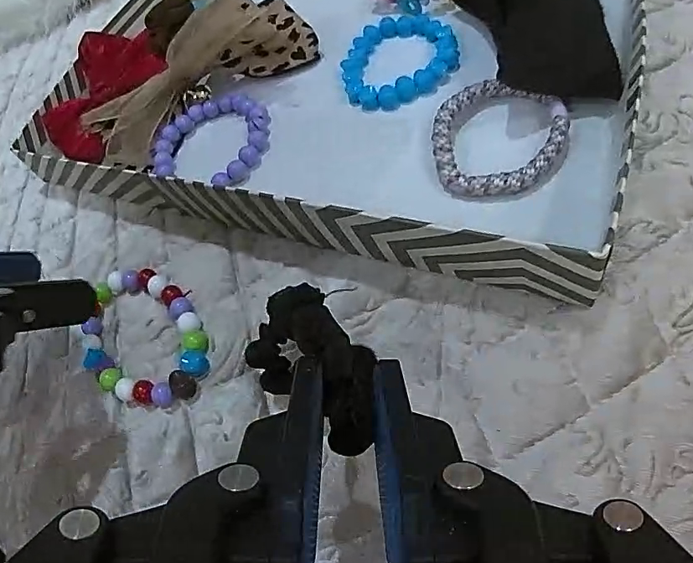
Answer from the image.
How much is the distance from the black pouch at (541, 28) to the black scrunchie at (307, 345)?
0.146 m.
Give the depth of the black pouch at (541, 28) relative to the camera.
0.171 m.
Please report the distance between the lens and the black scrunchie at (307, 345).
0.135 m.
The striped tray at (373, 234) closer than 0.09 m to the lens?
No.
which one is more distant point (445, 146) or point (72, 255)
Point (72, 255).
